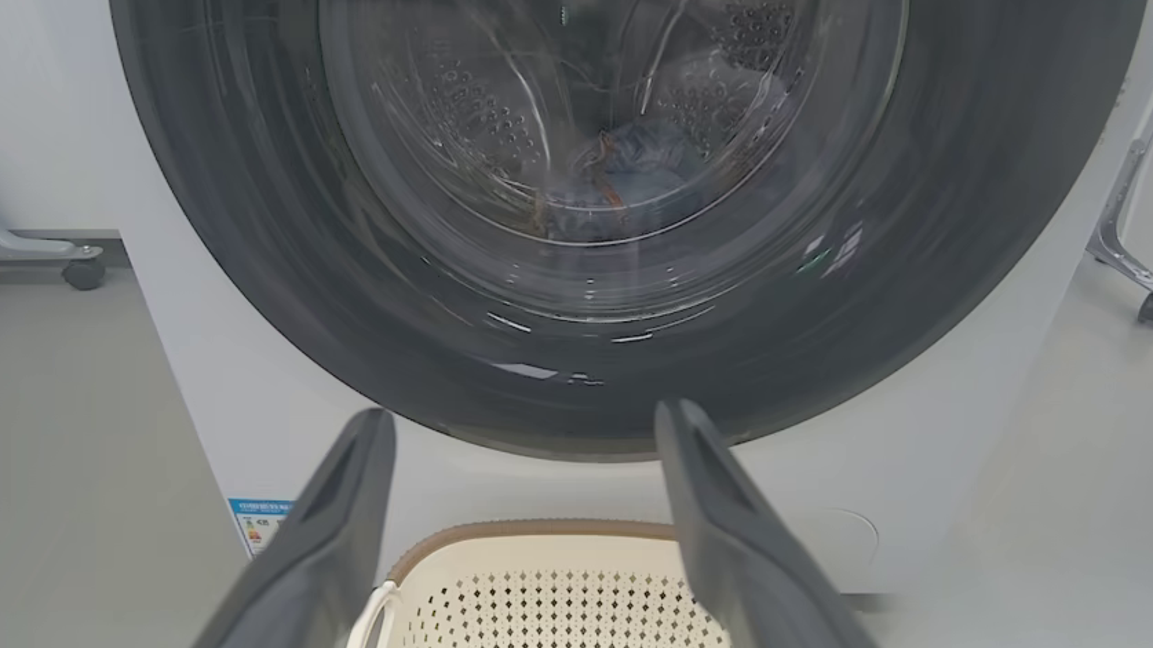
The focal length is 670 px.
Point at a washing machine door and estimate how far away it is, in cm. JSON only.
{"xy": [208, 162], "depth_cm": 36.4}
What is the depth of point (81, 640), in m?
0.570
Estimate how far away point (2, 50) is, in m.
0.868
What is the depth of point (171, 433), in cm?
78.2
